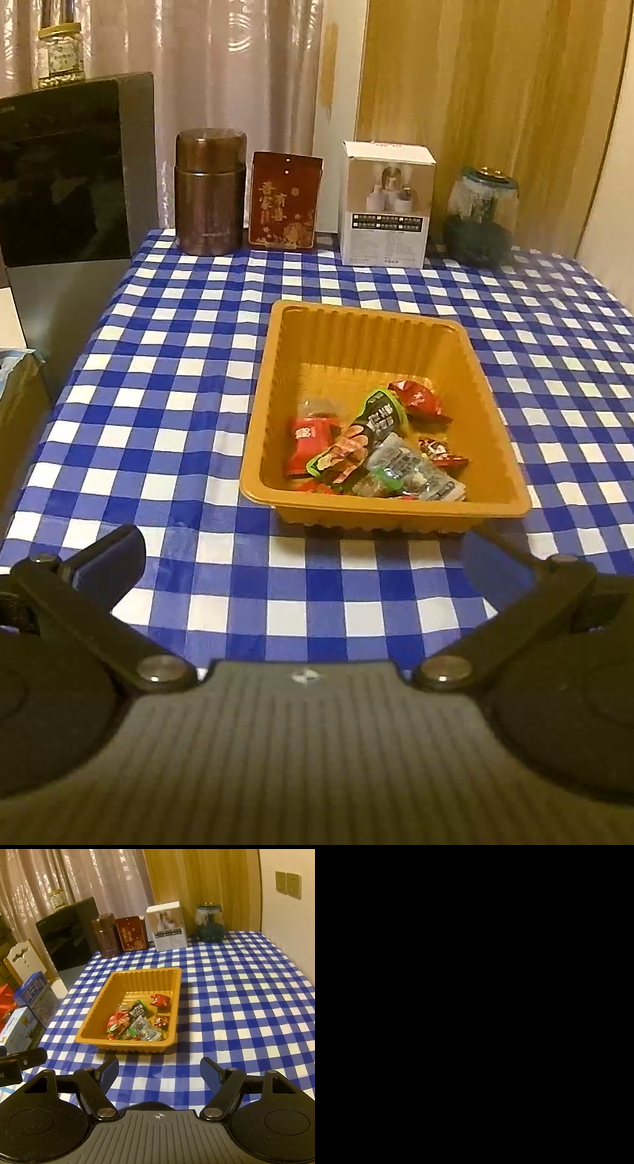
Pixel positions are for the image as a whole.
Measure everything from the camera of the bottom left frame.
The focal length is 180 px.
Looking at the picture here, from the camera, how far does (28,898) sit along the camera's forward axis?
1.287 metres

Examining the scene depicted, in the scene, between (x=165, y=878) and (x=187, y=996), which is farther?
(x=165, y=878)

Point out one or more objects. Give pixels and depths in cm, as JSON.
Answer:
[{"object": "orange plastic tray", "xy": [92, 1022], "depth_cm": 40.8}, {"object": "blue-and-white checked tablecloth", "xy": [244, 1006], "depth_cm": 41.8}]

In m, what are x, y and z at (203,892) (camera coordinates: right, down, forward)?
(0.199, -0.505, 0.666)

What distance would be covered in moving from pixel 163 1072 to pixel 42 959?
1663 mm

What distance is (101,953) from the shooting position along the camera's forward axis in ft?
2.574

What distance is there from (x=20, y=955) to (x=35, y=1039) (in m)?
0.844

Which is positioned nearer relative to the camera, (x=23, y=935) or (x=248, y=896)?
(x=248, y=896)

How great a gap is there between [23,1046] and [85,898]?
1.411 metres

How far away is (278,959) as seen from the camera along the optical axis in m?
0.548

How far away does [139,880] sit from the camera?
1.288 meters

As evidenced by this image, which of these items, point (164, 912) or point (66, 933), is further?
point (66, 933)

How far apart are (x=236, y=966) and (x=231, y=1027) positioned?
26.7 centimetres

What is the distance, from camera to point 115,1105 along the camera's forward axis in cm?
29.7

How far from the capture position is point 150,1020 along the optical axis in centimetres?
44.9

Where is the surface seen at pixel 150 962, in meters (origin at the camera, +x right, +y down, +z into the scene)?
(-0.027, -0.167, 0.680)

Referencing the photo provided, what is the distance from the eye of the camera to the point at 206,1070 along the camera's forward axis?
0.353ft

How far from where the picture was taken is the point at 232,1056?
0.327 metres
